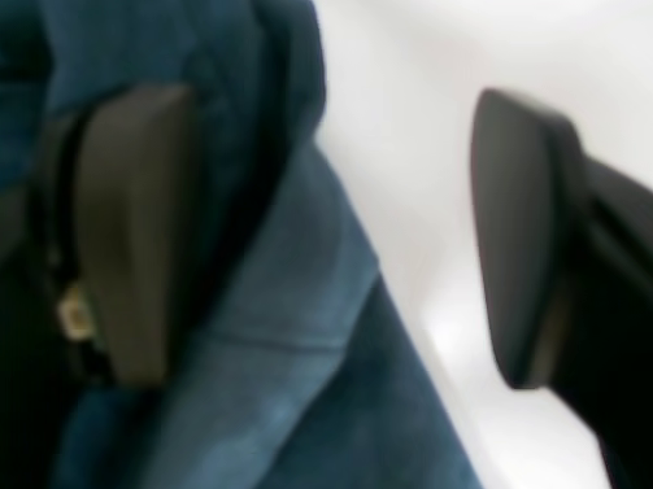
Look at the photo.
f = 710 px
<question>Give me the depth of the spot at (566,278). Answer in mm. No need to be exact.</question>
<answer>around 85 millimetres</answer>
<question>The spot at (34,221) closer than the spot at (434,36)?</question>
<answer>yep</answer>
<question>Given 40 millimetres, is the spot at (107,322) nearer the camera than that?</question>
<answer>nope</answer>
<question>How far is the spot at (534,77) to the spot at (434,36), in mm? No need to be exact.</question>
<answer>around 21 millimetres</answer>
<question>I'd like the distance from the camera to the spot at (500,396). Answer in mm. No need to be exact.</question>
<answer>around 151 millimetres</answer>
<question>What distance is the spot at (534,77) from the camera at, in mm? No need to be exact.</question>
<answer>around 135 millimetres</answer>
